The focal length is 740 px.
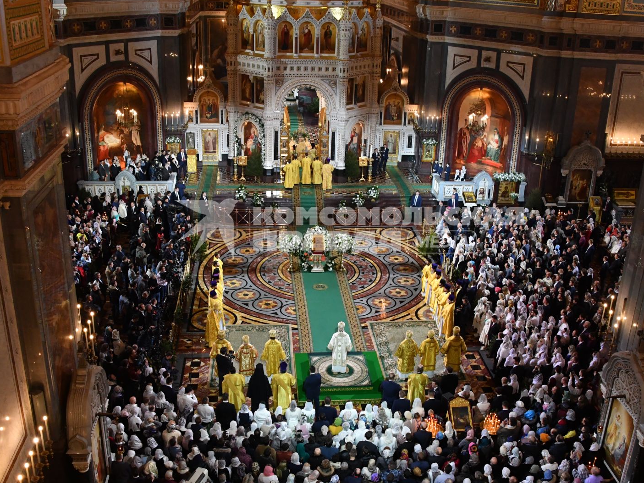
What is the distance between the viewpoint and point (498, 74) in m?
26.0

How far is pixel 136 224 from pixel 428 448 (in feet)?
39.3

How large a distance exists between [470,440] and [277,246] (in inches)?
433

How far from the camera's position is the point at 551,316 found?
1520cm

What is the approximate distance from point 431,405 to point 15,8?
367 inches

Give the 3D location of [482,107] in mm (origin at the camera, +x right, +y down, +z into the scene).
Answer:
(5979, -4999, 27277)

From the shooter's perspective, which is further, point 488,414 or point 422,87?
point 422,87

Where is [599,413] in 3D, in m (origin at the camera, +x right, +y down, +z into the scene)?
(4.86, 3.01, 12.88)

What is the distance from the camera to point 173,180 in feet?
82.5

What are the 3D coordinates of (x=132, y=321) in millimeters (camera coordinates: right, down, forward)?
(-3890, 1644, 15432)

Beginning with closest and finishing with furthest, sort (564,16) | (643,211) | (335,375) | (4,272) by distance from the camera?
(4,272)
(643,211)
(335,375)
(564,16)

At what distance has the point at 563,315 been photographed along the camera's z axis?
50.9ft

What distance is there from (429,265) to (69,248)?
10.1 m

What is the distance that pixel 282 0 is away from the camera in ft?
89.1

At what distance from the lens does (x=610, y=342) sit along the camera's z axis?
45.0ft

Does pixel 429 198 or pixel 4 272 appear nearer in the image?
pixel 4 272

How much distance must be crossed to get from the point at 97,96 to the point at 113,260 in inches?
378

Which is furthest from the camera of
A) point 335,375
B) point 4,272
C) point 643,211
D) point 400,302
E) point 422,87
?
point 422,87

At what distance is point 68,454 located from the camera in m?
10.2

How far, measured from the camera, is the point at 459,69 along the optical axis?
88.0 feet

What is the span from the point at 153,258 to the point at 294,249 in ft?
12.6

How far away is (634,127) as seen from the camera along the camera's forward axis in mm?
24755

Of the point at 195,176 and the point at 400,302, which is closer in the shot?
the point at 400,302
